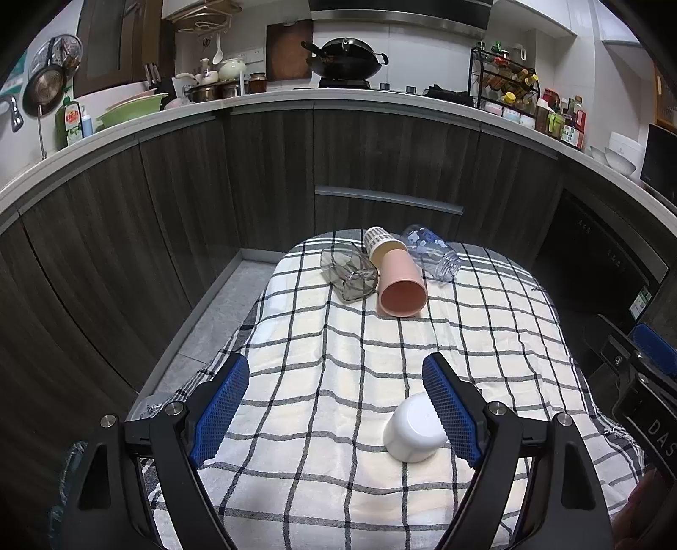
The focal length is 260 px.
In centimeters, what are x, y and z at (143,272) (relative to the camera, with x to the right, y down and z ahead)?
(-57.9, -4.5, 62.8)

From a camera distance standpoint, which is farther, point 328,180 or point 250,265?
point 250,265

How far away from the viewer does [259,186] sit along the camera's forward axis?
1012 millimetres

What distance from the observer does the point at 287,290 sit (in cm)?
44.3

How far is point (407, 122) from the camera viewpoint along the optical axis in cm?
73.9

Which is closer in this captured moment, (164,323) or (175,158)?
(175,158)

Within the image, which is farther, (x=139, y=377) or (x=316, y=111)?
(x=316, y=111)

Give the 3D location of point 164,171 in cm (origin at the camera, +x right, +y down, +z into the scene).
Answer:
(-53.1, -36.0, 62.0)

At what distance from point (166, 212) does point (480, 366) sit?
91.0cm

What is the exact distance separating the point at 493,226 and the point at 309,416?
3.301 feet

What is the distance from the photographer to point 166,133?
56.7cm

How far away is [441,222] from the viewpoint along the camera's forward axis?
0.958m

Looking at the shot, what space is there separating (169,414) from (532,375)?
1.463 feet

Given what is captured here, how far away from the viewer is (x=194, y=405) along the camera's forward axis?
7.2 cm

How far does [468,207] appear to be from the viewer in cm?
88.7

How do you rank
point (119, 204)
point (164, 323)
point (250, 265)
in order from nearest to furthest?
point (119, 204)
point (164, 323)
point (250, 265)

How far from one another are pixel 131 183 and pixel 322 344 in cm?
66.4

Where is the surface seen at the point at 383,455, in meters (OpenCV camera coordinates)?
(0.052, 0.185, 0.240)

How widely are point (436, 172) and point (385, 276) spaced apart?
660 millimetres

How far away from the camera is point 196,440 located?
0.199 ft

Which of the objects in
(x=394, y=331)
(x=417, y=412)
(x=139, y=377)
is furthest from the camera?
(x=139, y=377)

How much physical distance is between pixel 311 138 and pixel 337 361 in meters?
0.824

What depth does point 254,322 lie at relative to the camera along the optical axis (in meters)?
0.398
